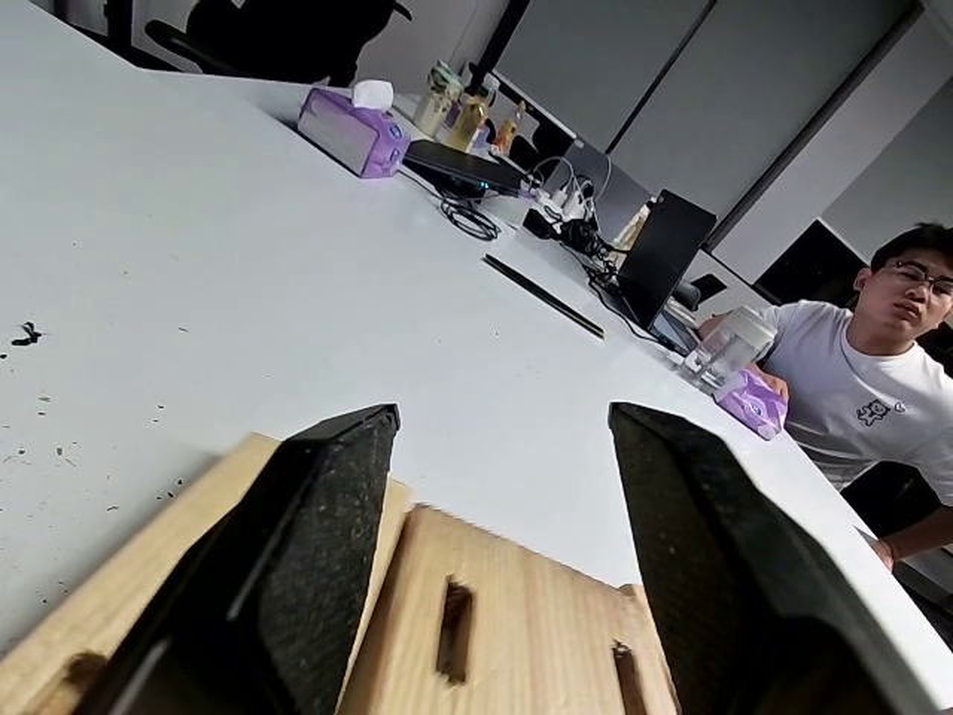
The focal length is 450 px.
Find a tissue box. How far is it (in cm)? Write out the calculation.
Position in the image: (365, 140)
Edges: (341, 162), (362, 109)
Size in pixels = sqrt((362 - 341)^2 + (162 - 109)^2) = 57 px
Physical size ≈ 6.4 cm
Distance from the camera = focal length * physical size / size in pixels = 450 * 6.4 / 57 = 50.5 cm
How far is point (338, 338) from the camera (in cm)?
28.5
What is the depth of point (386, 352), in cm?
30.6
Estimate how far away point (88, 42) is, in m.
0.38
